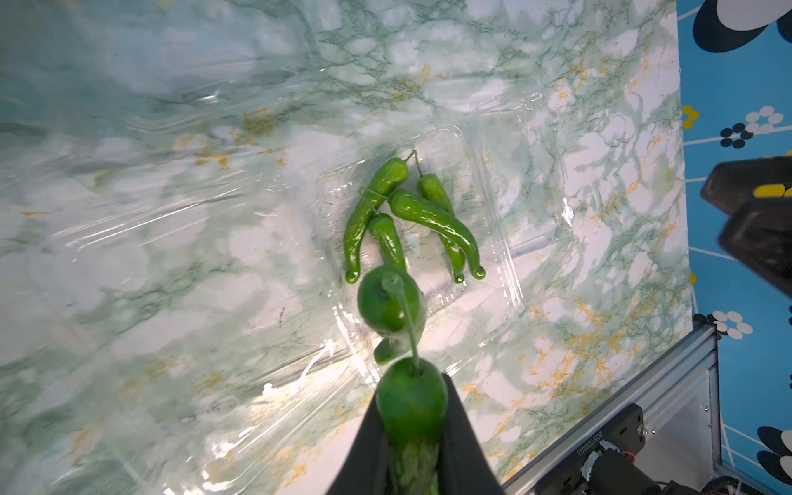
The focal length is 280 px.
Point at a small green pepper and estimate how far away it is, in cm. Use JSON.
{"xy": [413, 208], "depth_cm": 21.5}
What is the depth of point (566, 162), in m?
0.311
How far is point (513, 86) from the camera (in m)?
0.274
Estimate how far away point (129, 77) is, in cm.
16.7
